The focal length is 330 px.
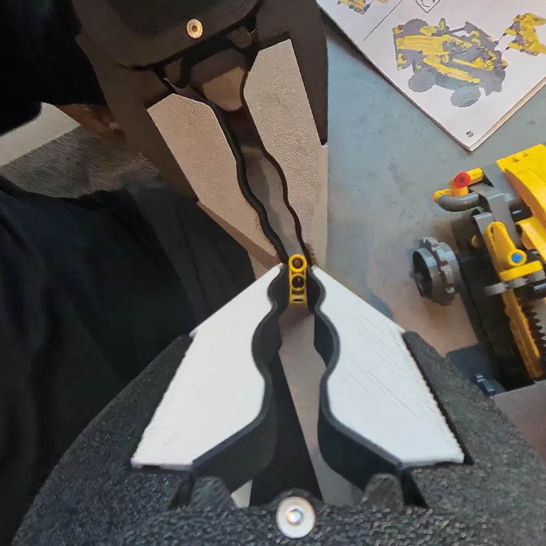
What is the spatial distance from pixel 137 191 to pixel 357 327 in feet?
1.19

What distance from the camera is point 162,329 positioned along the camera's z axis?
0.31 m

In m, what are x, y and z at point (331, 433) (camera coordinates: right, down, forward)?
(0.013, 0.035, 0.068)

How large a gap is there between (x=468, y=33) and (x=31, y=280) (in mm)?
333

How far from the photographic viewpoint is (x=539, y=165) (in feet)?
0.53

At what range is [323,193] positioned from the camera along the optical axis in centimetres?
15.8

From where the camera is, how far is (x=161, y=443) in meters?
0.07

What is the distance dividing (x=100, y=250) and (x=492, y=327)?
31.1 cm

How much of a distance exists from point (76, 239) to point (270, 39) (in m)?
0.23

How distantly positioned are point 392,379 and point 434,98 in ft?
0.68

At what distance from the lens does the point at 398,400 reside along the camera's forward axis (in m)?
0.07

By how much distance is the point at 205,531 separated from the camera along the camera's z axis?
0.154 ft

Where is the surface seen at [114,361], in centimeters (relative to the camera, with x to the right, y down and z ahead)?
(-12.6, 7.4, 27.2)

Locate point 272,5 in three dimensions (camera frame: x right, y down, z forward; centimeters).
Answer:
(0.1, -9.9, 13.7)

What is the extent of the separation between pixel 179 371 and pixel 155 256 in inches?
11.01

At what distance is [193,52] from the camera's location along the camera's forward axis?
0.471 ft

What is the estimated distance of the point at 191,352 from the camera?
89mm

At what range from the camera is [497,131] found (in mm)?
203
